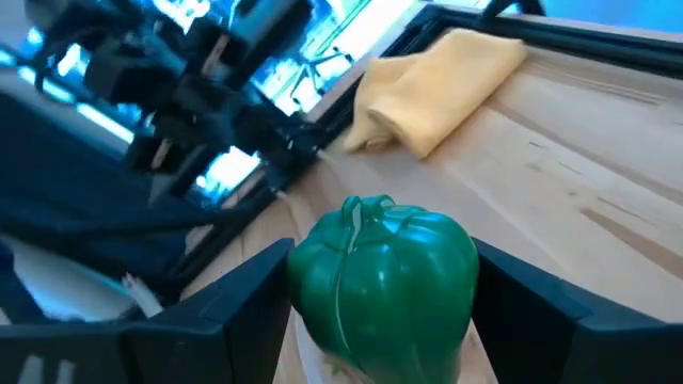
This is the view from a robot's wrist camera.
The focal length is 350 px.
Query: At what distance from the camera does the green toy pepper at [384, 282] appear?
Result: roughly 7.6 centimetres
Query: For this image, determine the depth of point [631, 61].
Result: roughly 32.9 centimetres
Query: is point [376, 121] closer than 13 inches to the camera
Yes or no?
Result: no
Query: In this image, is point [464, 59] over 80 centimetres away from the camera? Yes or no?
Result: no
